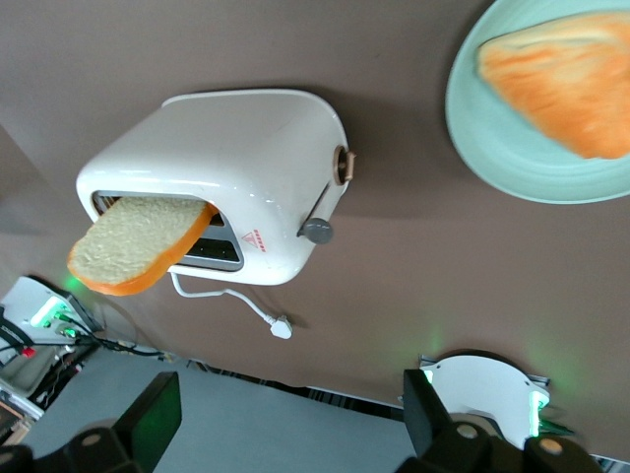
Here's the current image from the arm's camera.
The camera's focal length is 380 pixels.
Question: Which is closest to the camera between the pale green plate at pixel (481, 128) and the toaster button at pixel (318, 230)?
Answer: Closer: the toaster button

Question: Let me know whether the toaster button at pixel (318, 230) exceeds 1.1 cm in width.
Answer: Yep.

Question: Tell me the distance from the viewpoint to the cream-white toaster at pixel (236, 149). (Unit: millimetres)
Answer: I'd say 296 mm.

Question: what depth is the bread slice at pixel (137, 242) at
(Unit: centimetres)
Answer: The bread slice at pixel (137, 242) sits about 30.0 cm away.

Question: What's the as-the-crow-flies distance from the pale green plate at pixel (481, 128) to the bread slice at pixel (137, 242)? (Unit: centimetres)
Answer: approx 31.2 cm

